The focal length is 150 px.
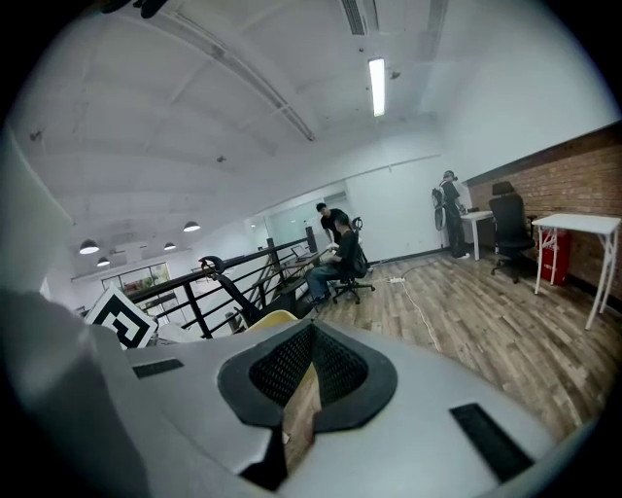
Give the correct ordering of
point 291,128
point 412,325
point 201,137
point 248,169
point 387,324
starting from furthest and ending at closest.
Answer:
point 248,169 > point 291,128 > point 201,137 > point 387,324 > point 412,325

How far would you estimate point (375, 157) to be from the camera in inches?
112.74

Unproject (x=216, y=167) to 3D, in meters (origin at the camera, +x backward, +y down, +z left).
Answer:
(-3.399, -2.244, 2.736)

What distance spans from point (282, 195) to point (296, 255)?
7.310ft

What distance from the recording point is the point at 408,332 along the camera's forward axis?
1111mm

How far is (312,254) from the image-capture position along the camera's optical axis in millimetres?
2400

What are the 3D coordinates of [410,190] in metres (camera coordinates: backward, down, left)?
(-2.772, -1.261, -2.139)

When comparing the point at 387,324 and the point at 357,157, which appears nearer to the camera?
the point at 387,324

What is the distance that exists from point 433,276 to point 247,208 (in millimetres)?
5002

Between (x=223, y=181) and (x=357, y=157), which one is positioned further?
(x=223, y=181)

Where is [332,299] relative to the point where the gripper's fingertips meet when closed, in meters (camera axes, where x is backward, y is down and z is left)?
(-2.000, 0.716, -0.297)

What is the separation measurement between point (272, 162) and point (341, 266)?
3565mm

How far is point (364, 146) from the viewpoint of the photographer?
2.89m

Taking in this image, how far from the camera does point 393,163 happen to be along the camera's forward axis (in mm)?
2765

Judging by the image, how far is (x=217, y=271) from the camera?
900mm

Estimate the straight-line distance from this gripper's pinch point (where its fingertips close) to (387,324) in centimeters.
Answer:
162.0

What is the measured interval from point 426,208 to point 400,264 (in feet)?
4.47

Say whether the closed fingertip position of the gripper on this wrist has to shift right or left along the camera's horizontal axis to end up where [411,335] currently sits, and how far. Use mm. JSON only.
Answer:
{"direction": "right", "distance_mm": 893}

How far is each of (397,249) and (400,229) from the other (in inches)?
18.68

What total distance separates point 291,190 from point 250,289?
9.348ft

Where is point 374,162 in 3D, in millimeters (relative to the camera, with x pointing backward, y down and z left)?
(-2905, -1904, -1379)

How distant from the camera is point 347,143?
3008 millimetres

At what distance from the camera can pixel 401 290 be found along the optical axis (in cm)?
186.8

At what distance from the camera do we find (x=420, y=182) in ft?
8.69

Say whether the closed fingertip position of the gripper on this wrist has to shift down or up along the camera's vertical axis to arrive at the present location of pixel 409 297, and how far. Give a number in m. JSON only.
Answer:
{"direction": "down", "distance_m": 0.590}

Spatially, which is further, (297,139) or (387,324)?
(297,139)

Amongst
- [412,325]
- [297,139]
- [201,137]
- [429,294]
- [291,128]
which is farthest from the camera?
[297,139]
